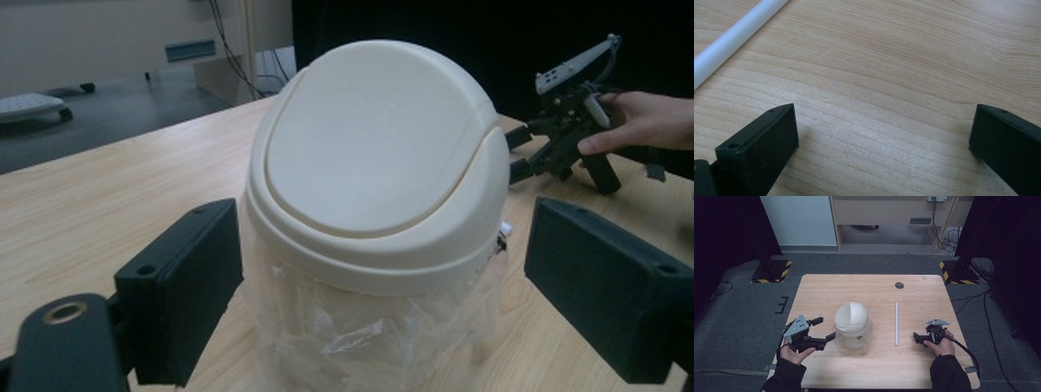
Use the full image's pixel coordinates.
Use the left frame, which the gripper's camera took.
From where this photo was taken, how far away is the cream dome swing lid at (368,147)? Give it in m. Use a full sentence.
The depth of the cream dome swing lid at (368,147) is 0.156 m.
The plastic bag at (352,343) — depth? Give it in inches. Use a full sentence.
Relative to the camera, the plastic bag at (352,343) sits at a depth of 6.4 in.
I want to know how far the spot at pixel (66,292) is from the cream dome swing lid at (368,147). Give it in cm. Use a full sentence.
The real-world distance between the spot at pixel (66,292) and the cream dome swing lid at (368,147) is approximately 27.3 cm.
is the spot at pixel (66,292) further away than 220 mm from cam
Yes
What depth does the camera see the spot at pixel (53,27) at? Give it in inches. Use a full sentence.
From the lens, the spot at pixel (53,27) is about 45.1 in away.
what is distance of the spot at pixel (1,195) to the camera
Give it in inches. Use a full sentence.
The distance from the camera to the spot at pixel (1,195) is 14.0 in.
